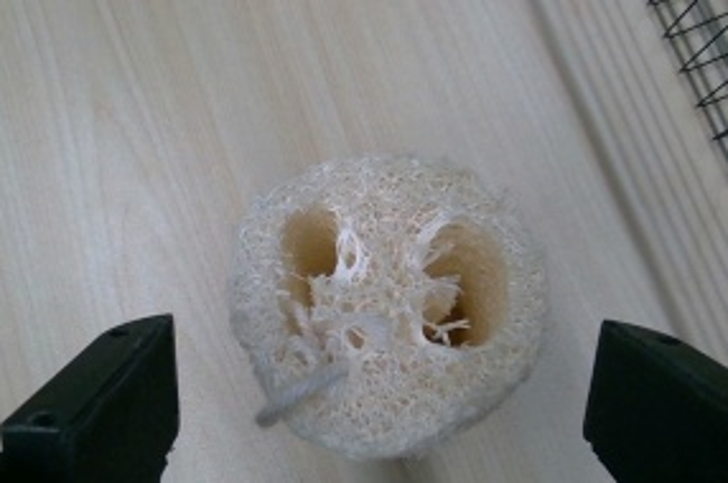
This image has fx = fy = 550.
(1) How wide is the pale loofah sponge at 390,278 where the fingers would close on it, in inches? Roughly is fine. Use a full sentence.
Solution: The true width of the pale loofah sponge at 390,278 is 2 inches.
